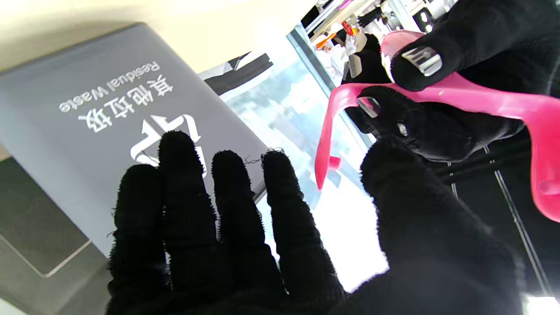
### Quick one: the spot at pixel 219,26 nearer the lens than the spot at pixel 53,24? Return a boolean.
False

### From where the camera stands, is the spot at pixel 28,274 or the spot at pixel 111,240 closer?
The spot at pixel 111,240

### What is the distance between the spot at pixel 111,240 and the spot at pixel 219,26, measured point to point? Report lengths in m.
0.390 m

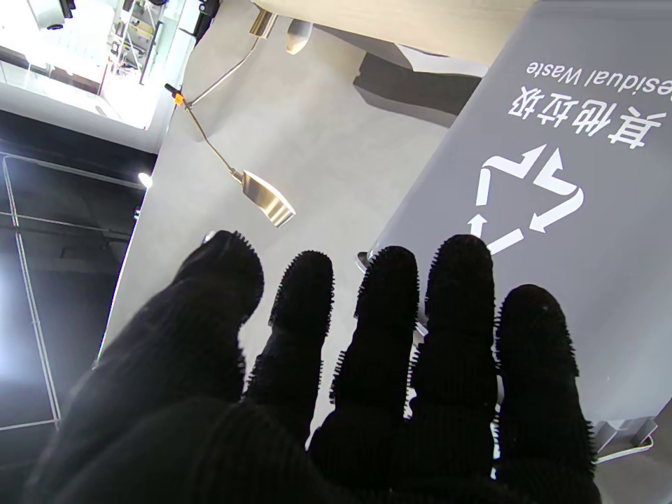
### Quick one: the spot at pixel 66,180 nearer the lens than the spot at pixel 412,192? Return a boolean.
False

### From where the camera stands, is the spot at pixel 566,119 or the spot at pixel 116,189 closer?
The spot at pixel 566,119

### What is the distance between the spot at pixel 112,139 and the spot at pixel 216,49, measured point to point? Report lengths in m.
5.763 m

